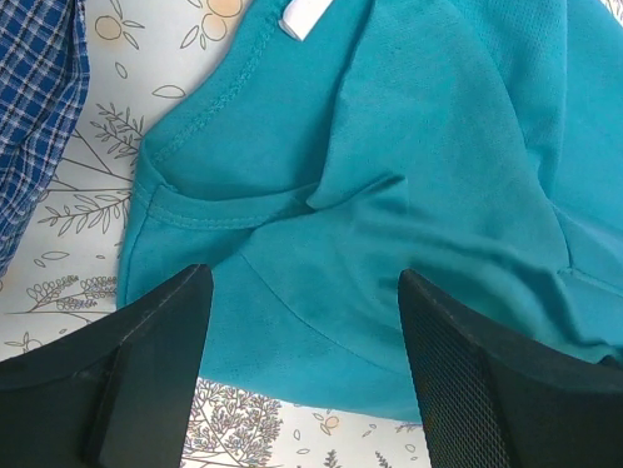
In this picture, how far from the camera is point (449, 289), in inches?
Roughly 9.5 in from the viewpoint.

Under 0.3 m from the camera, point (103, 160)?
yes

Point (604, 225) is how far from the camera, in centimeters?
That's 26.6 cm.

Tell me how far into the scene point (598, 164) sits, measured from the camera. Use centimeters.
I'd say 25.4 cm.

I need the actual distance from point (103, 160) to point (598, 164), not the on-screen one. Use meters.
The distance is about 0.239 m.

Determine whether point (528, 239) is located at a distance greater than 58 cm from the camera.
no

